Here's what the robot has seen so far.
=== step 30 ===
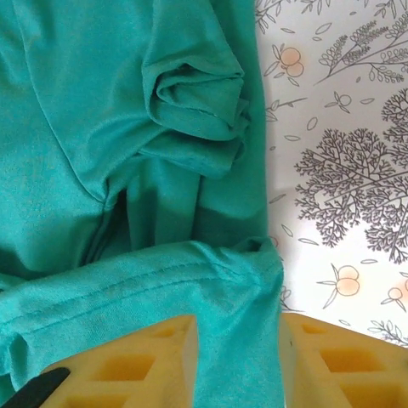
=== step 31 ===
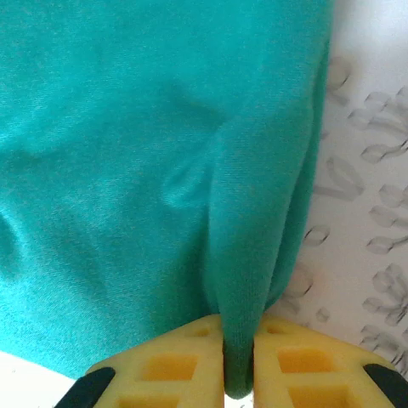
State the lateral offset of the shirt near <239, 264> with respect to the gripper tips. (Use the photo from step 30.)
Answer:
right by 0.2 cm
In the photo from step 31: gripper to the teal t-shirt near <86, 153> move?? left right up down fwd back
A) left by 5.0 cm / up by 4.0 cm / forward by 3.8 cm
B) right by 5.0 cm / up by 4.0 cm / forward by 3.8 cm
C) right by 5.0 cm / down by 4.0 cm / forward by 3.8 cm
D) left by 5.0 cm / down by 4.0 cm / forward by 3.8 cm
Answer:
A
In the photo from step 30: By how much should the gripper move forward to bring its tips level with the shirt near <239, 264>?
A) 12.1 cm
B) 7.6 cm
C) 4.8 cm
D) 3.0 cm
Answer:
C
